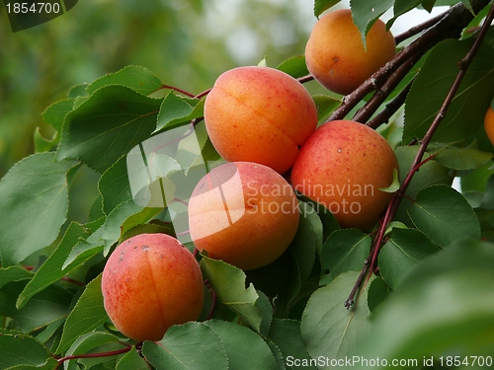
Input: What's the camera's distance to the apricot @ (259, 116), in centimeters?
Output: 35.4 cm.
